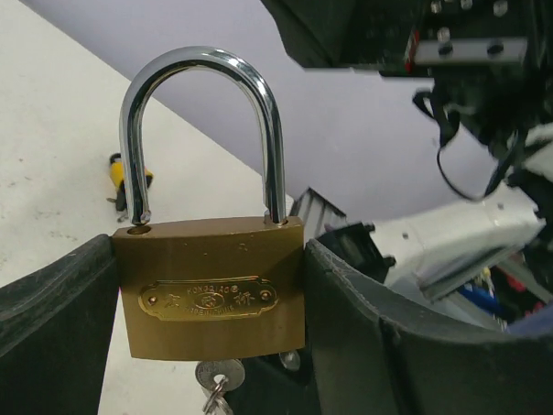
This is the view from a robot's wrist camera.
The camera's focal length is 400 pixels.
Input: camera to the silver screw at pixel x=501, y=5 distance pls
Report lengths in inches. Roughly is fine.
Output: approximately 7 inches
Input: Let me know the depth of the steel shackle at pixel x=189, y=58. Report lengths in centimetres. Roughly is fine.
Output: approximately 12 centimetres
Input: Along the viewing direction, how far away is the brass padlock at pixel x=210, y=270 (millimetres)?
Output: approximately 135 millimetres
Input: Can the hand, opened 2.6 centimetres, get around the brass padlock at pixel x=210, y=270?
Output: nope
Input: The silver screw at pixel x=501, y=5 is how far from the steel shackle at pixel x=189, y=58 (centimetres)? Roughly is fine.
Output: approximately 15 centimetres
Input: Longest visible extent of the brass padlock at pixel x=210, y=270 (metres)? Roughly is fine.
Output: approximately 0.11 metres
